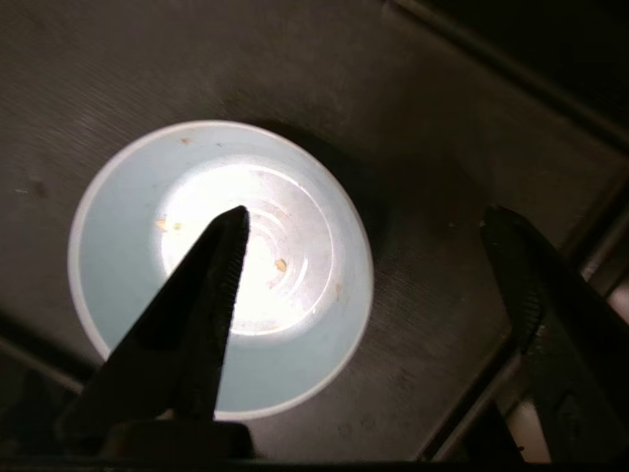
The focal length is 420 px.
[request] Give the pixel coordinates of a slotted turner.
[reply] I can't answer that: there isn't a slotted turner in the photo.
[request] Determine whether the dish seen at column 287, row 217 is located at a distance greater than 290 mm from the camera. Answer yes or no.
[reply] no
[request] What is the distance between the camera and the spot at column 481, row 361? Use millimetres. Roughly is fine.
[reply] 210 mm
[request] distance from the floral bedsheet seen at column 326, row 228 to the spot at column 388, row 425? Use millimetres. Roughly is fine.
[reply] I can't find the floral bedsheet in this picture.
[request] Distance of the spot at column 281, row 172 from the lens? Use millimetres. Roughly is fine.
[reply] 200 mm
